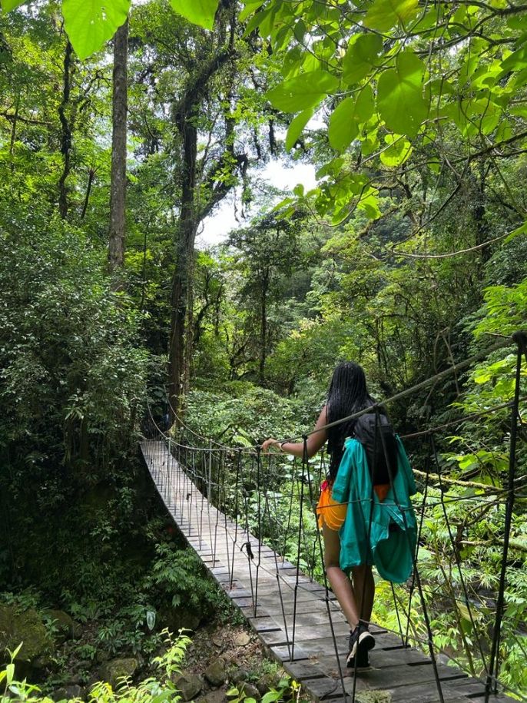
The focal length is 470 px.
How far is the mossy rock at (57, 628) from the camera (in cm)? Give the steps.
Edges: (58, 610), (58, 642)
True span ≈ 25.2 cm
Span in pixels = 642 − 610 = 32 px
Distance = focal length × true span / span in pixels = 470 × 25.2 / 32 = 370.1 cm
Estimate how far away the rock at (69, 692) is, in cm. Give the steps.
Edges: (52, 693), (83, 691)
True span ≈ 21.3 cm
Span in pixels = √((83 − 52)² + (693 − 691)²) = 31 px
Distance = focal length × true span / span in pixels = 470 × 21.3 / 31 = 322.9 cm
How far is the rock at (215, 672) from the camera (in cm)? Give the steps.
Edges: (217, 657), (217, 687)
True span ≈ 21.0 cm
Span in pixels = 687 − 657 = 30 px
Distance = focal length × true span / span in pixels = 470 × 21.0 / 30 = 329.0 cm
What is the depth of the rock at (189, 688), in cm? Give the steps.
Edges: (186, 671), (186, 701)
True span ≈ 20.3 cm
Span in pixels = 701 − 671 = 30 px
Distance = focal length × true span / span in pixels = 470 × 20.3 / 30 = 318.0 cm
